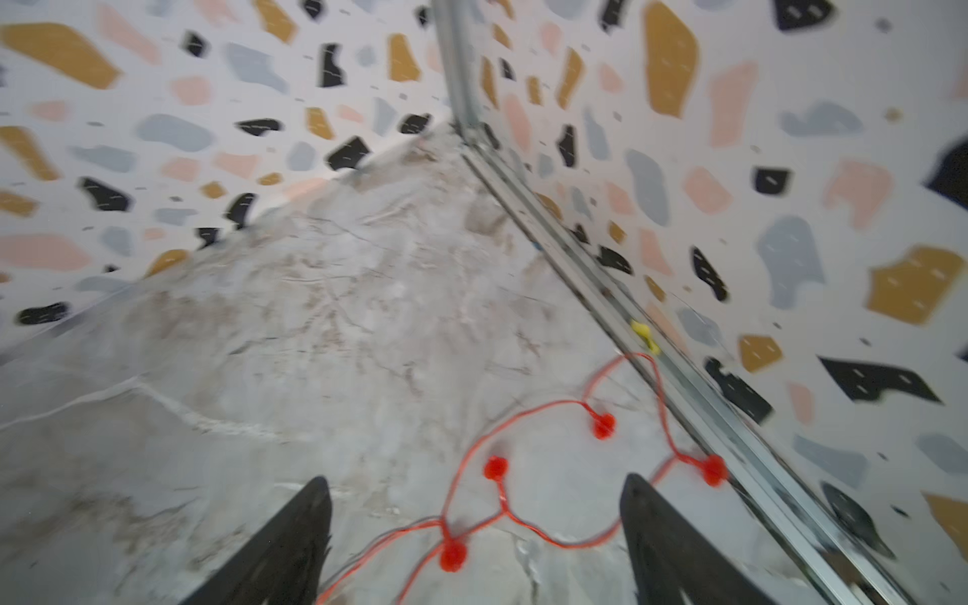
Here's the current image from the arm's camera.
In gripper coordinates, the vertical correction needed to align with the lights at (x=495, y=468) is 13.1 cm down.
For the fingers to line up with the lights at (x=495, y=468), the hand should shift 1.3 cm to the right.
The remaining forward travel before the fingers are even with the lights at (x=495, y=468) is 11.3 cm.
